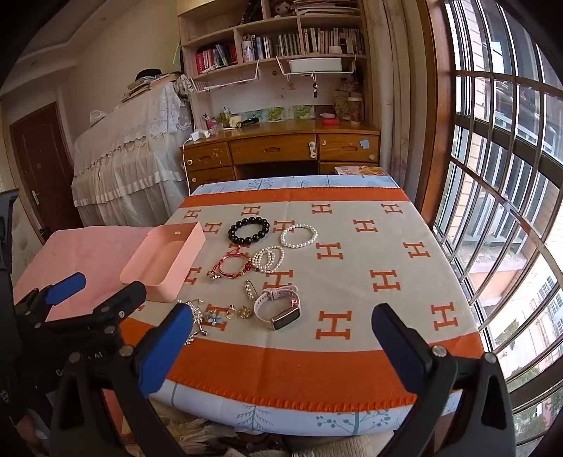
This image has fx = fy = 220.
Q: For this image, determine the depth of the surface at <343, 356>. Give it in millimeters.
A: The depth is 232mm.
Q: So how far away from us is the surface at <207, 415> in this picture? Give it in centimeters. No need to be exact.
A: Looks like 18cm.
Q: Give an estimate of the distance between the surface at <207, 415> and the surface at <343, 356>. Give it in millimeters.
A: That's roughly 185mm.
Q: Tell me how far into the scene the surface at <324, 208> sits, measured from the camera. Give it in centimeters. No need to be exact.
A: Approximately 50cm.
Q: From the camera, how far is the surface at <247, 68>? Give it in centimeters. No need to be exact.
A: Roughly 108cm.
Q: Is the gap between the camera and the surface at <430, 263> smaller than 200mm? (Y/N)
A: N.
